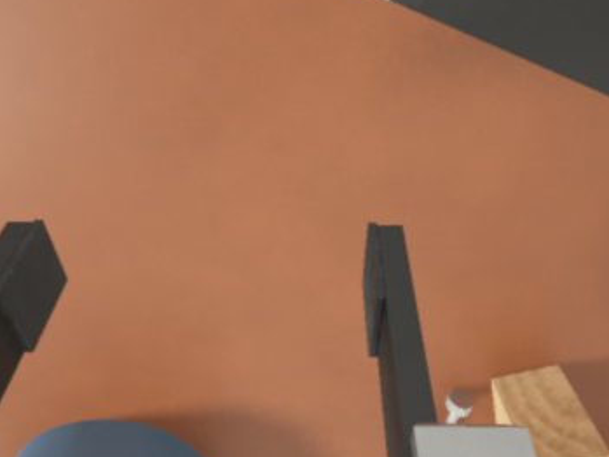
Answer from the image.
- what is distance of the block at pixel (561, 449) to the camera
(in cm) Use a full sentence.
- From the lens, the block at pixel (561, 449) is about 22.4 cm away.
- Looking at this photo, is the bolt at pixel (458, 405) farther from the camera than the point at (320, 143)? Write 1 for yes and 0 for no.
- 1
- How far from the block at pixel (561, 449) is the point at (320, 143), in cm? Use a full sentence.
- A string stretched from the point at (320, 143) to the block at pixel (561, 449) would measure 15.8 cm.
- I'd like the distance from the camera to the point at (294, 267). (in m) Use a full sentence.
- The camera is separated from the point at (294, 267) by 0.218 m.
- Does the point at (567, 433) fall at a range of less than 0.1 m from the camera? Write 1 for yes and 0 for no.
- 0
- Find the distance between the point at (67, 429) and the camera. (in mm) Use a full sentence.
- The depth of the point at (67, 429) is 260 mm.
